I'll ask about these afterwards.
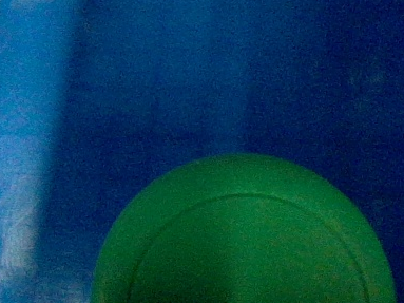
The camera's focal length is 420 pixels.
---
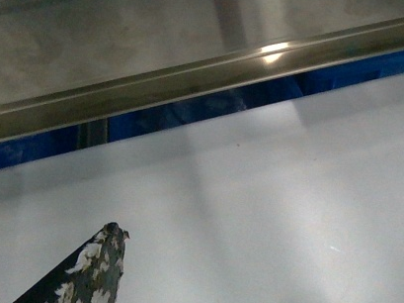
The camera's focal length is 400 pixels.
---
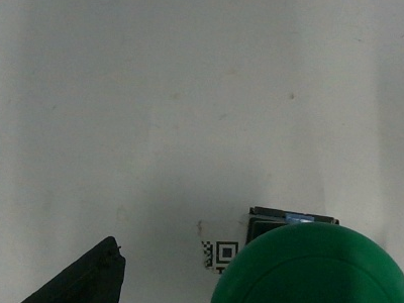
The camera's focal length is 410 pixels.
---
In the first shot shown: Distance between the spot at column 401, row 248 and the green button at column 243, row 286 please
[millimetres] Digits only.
194

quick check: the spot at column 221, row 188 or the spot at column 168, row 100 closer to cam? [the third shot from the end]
spot at column 221, row 188

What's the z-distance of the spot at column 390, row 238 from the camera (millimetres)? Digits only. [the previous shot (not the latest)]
290

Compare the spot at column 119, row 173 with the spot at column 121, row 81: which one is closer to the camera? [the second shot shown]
spot at column 121, row 81

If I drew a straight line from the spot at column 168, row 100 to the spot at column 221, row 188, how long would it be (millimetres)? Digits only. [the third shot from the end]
212

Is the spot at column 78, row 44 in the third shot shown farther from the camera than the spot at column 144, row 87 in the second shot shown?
nope

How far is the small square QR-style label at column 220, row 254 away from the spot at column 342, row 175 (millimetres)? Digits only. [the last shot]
51

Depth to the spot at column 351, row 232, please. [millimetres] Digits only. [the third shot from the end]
65

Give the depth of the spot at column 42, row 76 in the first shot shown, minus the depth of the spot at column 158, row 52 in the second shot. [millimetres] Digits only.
39

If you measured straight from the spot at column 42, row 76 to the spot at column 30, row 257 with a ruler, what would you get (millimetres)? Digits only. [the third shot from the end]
124

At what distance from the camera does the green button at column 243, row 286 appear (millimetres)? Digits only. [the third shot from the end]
64

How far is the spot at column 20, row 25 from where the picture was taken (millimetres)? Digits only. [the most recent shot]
158

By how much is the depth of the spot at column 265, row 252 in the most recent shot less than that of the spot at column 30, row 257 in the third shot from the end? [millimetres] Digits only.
180

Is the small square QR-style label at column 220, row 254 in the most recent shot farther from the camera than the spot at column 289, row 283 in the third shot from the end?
yep

